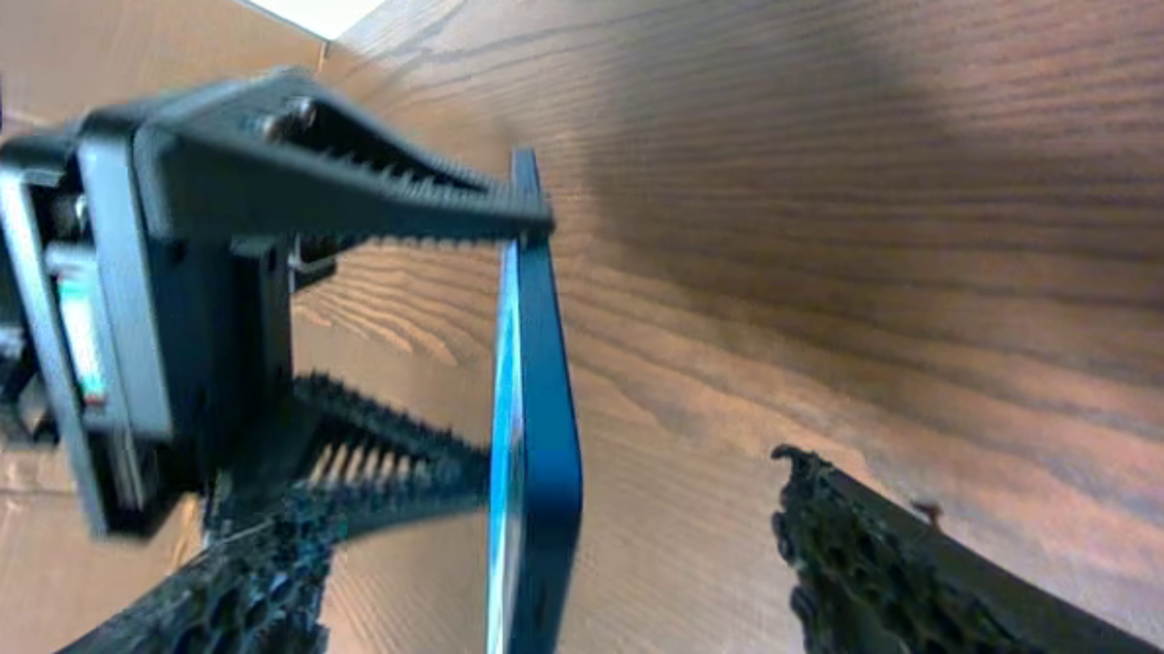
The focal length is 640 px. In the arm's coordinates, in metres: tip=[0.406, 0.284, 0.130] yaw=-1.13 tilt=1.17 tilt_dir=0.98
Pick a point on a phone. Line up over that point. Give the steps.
Phone: at (536, 419)
Spot straight below the gripper: (915, 580)
Offset right in the image ≈ 0.016 m, after correcting for the viewing angle (in raw pixels, the point is left of the landing spot)
Offset up in the image ≈ 0.011 m
Image right, in the arm's axes = (cos(yaw), sin(yaw)) = (cos(-1.13), sin(-1.13)) = (0.427, -0.904)
Image up, in the arm's axes = (-sin(yaw), cos(yaw)) = (0.904, 0.427)
Move = offset right * image right + offset up * image up = 0.016 * (0.427, -0.904) + 0.011 * (0.904, 0.427) = (0.017, -0.010) m
Target = tip + move = (0.406, 0.284) + (0.017, -0.010) = (0.423, 0.274) m
Length of the move = sqrt(0.017^2 + (-0.010)^2) = 0.01972 m
Lined up already (within 0.02 m)? 0.01972 < 0.02, so yes
